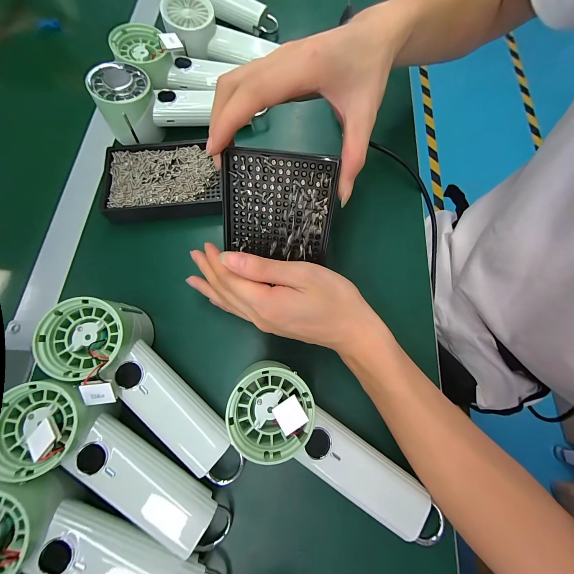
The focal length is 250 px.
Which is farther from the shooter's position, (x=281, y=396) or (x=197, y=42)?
(x=197, y=42)

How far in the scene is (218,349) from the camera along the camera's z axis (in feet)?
0.827

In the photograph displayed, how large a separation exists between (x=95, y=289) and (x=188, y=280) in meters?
0.106

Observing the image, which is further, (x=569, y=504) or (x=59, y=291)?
(x=569, y=504)

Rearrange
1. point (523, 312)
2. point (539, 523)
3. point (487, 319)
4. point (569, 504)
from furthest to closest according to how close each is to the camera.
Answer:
point (569, 504) > point (487, 319) > point (523, 312) > point (539, 523)

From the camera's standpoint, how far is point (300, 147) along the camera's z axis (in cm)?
23.0

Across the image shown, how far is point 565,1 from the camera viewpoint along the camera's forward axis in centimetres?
19.5

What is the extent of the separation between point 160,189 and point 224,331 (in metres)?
0.182

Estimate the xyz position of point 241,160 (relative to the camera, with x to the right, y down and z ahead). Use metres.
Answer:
(-0.036, -0.099, 0.193)

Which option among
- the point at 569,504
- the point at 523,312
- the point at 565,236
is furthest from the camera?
the point at 569,504

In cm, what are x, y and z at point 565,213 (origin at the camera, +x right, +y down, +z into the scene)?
(23.0, -6.0, 20.3)

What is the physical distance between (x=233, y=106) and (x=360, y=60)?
3.83 inches

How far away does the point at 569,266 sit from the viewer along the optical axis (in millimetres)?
206

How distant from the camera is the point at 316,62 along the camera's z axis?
155 millimetres

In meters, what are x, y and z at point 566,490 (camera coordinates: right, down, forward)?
(0.910, 0.663, 0.800)

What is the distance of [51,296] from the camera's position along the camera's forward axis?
267 millimetres

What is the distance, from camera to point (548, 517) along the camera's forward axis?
0.557ft

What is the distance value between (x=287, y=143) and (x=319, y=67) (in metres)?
0.074

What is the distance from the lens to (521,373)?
32.0 centimetres

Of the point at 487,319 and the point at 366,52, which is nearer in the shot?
the point at 366,52

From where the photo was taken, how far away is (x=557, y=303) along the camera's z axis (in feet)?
0.712

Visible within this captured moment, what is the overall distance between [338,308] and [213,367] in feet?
0.461
